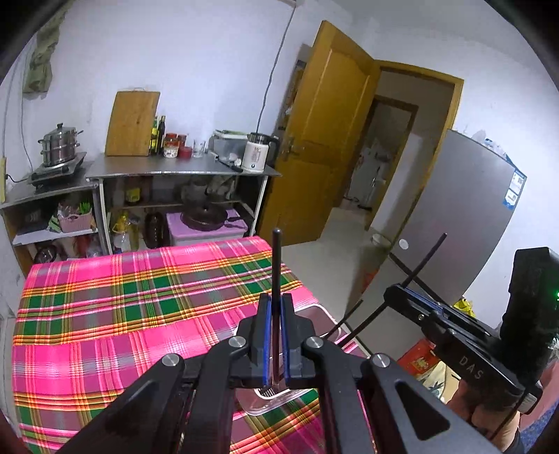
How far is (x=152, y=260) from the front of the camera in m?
0.483

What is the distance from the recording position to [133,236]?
1.304 m

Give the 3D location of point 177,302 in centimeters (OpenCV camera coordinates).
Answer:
(-20.9, 12.3, 40.7)

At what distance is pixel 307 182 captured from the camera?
1709 millimetres

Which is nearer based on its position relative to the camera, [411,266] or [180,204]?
[411,266]

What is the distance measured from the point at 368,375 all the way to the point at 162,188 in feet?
5.038

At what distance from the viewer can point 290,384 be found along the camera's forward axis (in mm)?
67

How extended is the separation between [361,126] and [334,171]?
1.695 ft

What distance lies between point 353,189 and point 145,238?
3327mm

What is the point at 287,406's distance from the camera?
28.8cm

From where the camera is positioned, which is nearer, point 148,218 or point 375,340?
point 375,340

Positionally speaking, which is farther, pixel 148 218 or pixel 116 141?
pixel 148 218

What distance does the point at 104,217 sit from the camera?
0.884 meters

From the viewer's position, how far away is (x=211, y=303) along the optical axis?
435 mm

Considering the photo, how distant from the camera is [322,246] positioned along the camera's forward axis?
2.258 metres

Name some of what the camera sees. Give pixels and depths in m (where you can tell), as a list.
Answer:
- yellow door (328, 139): 1.547 m
- kettle (256, 153): 1.203 m
- black chopstick (276, 258)
- grey fridge (464, 217)

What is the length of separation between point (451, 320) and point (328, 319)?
0.194 metres

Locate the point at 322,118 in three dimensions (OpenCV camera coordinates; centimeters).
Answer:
(34.1, -94.1, 138.4)
